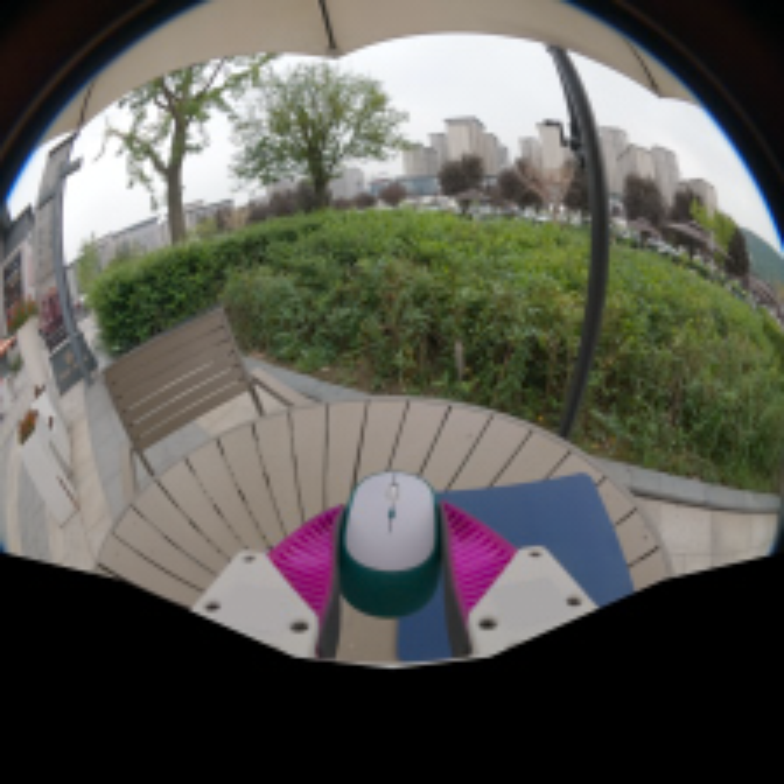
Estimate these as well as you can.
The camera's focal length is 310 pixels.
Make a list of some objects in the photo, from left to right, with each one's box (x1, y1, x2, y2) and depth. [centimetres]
- brown slatted chair: [105, 308, 312, 500], 79.0 cm
- blue mouse pad: [399, 472, 634, 662], 29.5 cm

